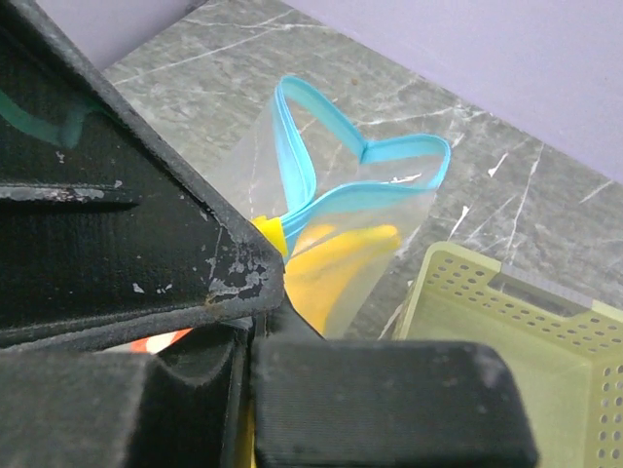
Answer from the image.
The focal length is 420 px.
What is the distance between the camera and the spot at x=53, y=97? 0.063 m
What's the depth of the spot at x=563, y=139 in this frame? 0.566 m
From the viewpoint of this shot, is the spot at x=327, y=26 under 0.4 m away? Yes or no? no
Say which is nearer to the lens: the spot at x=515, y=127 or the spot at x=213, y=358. the spot at x=213, y=358
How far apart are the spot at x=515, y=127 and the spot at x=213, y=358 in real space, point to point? 0.614 m
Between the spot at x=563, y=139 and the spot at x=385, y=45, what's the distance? 0.271 m
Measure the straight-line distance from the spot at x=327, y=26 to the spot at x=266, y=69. 0.136 m
